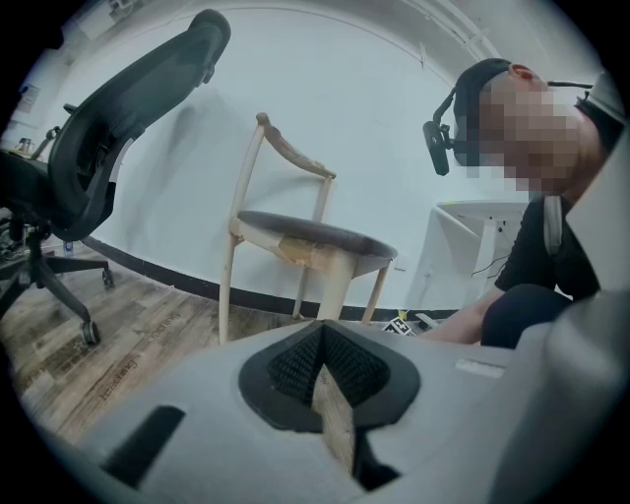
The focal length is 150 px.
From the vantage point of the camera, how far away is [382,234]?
71.0 centimetres

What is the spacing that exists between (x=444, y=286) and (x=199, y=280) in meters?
1.51

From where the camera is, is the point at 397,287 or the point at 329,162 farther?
the point at 397,287

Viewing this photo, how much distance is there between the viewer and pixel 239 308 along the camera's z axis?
0.60m

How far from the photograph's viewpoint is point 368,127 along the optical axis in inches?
23.94

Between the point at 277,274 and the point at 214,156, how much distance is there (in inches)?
23.27

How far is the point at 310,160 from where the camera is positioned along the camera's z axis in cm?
52.3

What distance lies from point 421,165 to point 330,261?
952 mm

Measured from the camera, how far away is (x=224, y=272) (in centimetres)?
34.4

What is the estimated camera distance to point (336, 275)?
0.17 metres

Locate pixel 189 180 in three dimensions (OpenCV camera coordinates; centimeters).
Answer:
(-55.5, -30.8, 49.4)

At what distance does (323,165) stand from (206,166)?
0.50 m

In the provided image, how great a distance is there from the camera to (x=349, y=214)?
659 mm

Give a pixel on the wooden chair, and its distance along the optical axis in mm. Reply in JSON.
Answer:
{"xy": [296, 235], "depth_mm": 192}

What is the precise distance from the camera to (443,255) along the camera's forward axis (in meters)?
0.83

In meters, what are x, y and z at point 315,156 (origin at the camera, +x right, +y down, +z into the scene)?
(-0.007, -0.418, 0.587)

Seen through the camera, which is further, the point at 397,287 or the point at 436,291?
the point at 436,291
